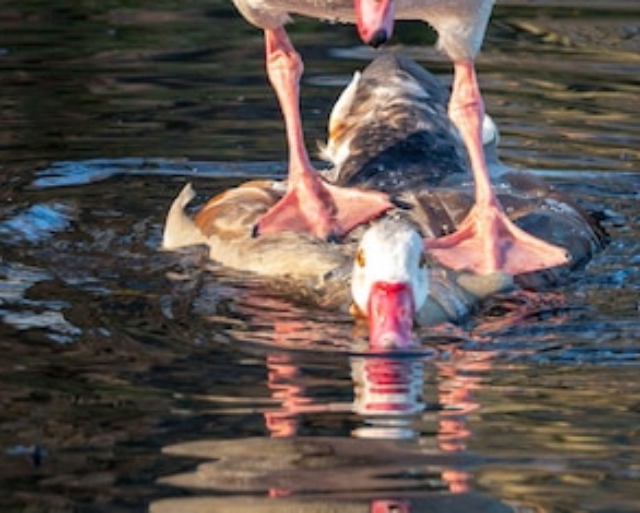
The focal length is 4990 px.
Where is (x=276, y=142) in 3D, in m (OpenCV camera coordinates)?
(-0.16, -0.40, 17.78)

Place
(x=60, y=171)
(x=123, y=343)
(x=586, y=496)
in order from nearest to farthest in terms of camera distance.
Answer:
(x=586, y=496)
(x=123, y=343)
(x=60, y=171)

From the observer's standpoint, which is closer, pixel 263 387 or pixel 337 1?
pixel 263 387

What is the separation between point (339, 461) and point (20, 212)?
15.0ft

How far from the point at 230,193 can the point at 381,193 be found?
34.4 inches

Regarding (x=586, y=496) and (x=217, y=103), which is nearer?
(x=586, y=496)

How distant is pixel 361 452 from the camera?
442 inches

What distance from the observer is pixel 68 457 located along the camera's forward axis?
1106cm

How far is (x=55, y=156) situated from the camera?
16847 mm

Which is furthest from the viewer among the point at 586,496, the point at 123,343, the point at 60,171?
the point at 60,171

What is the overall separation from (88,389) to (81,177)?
14.3 ft

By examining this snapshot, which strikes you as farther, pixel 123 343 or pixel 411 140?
pixel 411 140

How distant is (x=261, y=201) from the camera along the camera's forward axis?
15.6m

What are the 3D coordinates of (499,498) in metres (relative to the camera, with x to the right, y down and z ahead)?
(0.38, 0.51, 10.54)

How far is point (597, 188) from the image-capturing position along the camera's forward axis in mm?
16461

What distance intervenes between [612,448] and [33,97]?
7.20 metres

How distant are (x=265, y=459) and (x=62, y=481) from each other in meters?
0.57

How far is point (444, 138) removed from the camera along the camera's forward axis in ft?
56.4

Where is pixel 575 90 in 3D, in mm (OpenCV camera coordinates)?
(953, -619, 18595)

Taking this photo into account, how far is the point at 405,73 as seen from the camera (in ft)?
57.3

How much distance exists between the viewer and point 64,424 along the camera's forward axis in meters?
11.5

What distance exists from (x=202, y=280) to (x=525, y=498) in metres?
4.01

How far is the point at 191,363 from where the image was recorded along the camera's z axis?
41.6 ft
